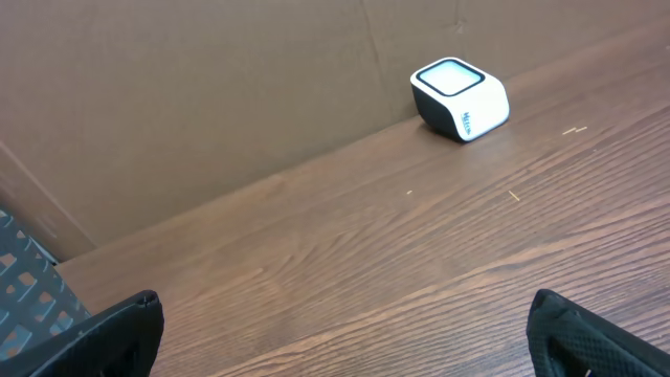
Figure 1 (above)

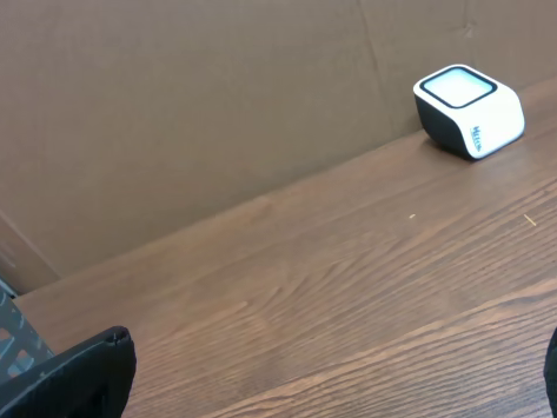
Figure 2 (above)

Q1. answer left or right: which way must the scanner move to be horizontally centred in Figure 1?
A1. left

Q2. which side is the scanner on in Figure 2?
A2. right

